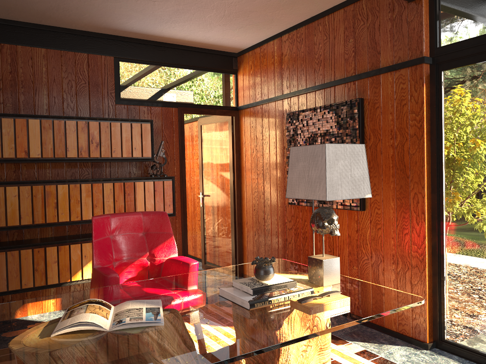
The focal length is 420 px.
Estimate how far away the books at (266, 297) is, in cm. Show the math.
Edge pixels: (219, 295), (313, 290)
Actual size ≈ 45.7 cm
Apparent size = √((313 - 219)² + (295 - 290)²) = 94 px
Depth = focal length × actual size / apparent size = 420 × 45.7 / 94 = 204.2 cm
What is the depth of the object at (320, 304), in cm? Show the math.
Edge pixels: (297, 309), (349, 297)
Actual size ≈ 24.0 cm
Apparent size = √((349 - 297)² + (309 - 297)²) = 53 px
Depth = focal length × actual size / apparent size = 420 × 24.0 / 53 = 190.2 cm
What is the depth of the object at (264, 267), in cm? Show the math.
Edge pixels: (263, 257), (263, 281)
Actual size ≈ 11.4 cm
Apparent size = 281 - 257 = 24 px
Depth = focal length × actual size / apparent size = 420 × 11.4 / 24 = 199.5 cm
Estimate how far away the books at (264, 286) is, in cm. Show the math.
Edge pixels: (236, 288), (294, 280)
Actual size ≈ 28.6 cm
Apparent size = √((294 - 236)² + (288 - 280)²) = 59 px
Depth = focal length × actual size / apparent size = 420 × 28.6 / 59 = 203.6 cm
